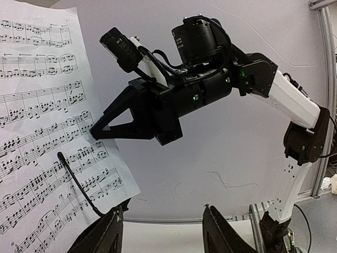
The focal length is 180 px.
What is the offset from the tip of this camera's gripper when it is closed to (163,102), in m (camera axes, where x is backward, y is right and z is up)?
(-0.098, 0.000, 0.076)

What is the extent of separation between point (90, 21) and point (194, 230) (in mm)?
851

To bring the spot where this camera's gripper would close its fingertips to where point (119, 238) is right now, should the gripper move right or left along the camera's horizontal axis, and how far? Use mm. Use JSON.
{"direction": "left", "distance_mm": 24}

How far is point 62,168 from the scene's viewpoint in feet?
0.59

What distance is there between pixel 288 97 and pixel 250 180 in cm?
43.8

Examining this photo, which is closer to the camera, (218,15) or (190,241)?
(218,15)

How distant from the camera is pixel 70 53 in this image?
209 mm

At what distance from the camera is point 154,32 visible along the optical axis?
48.0cm

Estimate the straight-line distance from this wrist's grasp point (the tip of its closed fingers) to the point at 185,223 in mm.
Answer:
689

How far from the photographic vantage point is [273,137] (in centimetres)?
52.8

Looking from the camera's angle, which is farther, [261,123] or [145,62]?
[261,123]

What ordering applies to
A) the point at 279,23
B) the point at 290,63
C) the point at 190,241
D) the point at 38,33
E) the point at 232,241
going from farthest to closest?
the point at 190,241, the point at 290,63, the point at 279,23, the point at 38,33, the point at 232,241

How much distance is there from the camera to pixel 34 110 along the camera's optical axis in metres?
0.16

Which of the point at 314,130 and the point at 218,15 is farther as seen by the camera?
the point at 218,15

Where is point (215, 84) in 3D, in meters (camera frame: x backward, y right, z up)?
(-0.233, 0.071, 0.053)

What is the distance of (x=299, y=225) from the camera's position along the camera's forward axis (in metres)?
0.45

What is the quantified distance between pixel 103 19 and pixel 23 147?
505 mm

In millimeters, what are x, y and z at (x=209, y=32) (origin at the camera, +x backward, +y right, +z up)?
(-215, 62, 123)

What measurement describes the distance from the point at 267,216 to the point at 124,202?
434 mm

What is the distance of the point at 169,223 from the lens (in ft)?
2.24

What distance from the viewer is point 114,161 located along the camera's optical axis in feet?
0.78

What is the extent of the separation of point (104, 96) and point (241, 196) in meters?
0.63

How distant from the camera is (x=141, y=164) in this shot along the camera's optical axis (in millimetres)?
653

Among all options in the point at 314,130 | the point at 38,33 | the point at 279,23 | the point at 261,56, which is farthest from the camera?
the point at 279,23

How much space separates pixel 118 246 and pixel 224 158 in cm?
55.8

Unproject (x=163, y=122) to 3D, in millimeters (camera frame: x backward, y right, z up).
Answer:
(-205, 0, 2)

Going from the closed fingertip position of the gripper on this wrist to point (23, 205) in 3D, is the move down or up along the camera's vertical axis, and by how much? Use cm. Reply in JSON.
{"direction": "down", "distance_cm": 2.2}
